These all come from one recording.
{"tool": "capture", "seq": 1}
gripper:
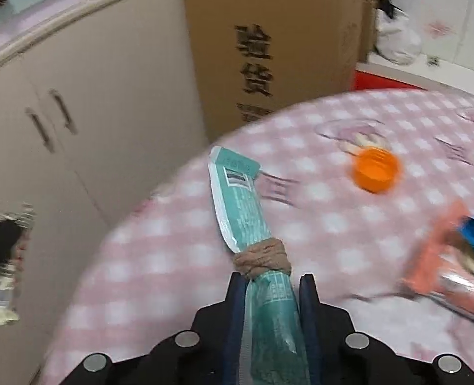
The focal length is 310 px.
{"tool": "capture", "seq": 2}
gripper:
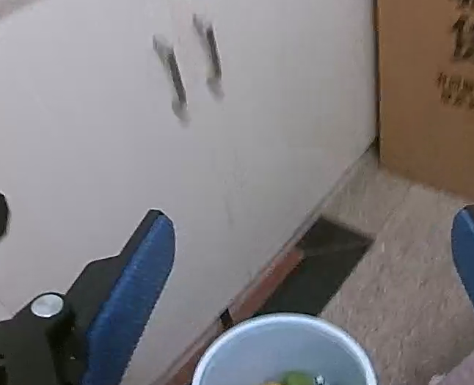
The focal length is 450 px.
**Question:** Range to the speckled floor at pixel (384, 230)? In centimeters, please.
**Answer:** 102.9 cm

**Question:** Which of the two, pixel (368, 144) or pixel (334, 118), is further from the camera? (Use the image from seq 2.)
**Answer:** pixel (368, 144)

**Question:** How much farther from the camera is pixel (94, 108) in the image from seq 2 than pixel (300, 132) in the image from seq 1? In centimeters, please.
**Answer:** 29.4 cm

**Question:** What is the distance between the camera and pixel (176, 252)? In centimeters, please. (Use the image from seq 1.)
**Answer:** 15.6 cm

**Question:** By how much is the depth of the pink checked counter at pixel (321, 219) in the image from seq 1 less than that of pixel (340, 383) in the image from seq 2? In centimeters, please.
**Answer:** 52.9 cm

